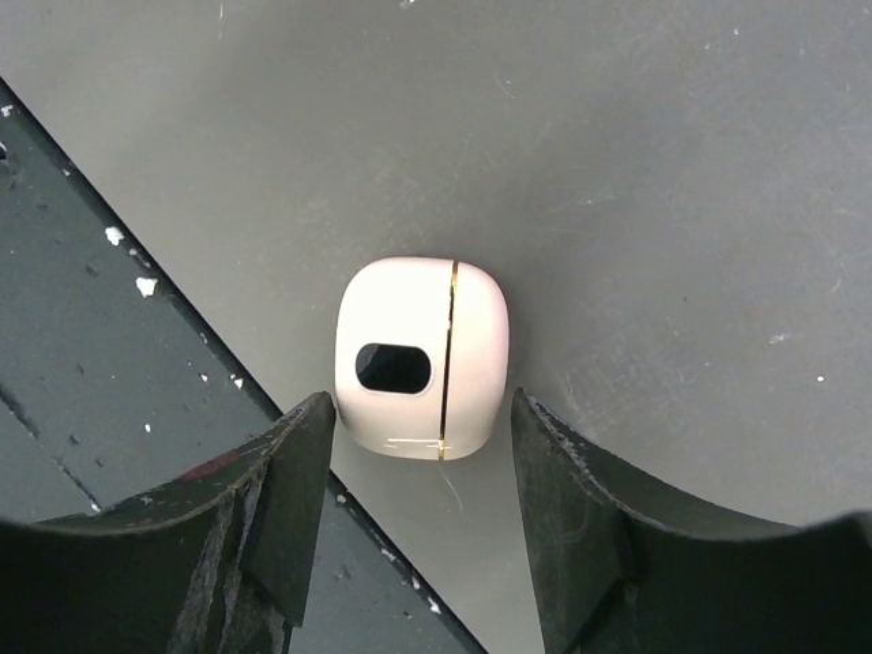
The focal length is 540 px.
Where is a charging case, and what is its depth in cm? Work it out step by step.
Location: (423, 327)
Edge pixels: (414, 458), (428, 259)
Size in pixels = √((428 − 414)² + (458 − 259)²) = 199 px
Actual size ≈ 5.1 cm
Depth = focal length × actual size ÷ size in pixels = 540 × 5.1 ÷ 199 = 13.8 cm
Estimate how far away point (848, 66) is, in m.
0.136
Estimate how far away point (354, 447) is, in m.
0.161
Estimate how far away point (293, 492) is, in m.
0.105
